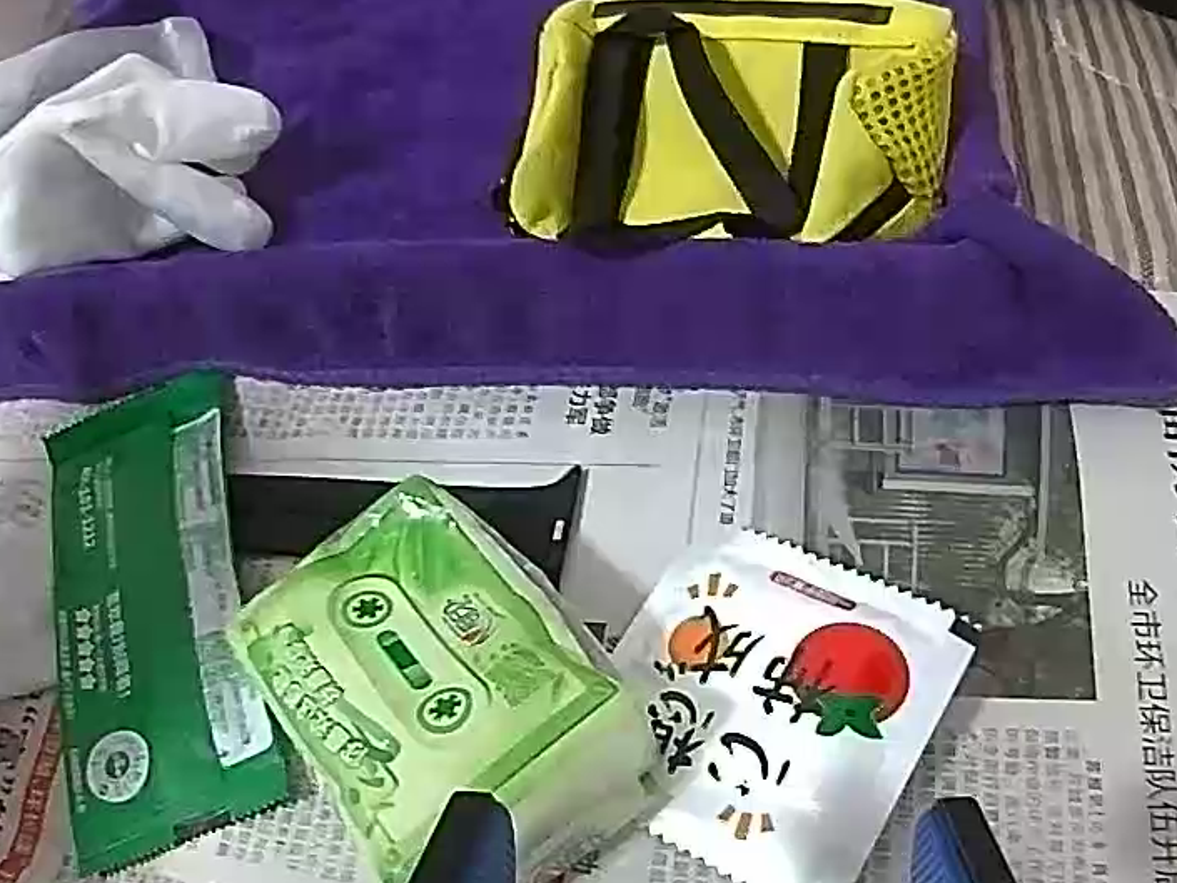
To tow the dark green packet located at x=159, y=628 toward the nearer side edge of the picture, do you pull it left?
Yes
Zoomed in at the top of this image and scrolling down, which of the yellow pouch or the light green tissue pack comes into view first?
The yellow pouch
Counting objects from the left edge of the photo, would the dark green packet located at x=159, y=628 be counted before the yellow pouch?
Yes
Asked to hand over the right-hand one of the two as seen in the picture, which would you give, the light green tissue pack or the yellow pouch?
The yellow pouch
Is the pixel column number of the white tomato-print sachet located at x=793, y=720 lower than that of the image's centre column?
No
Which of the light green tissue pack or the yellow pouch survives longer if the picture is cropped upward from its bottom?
The yellow pouch
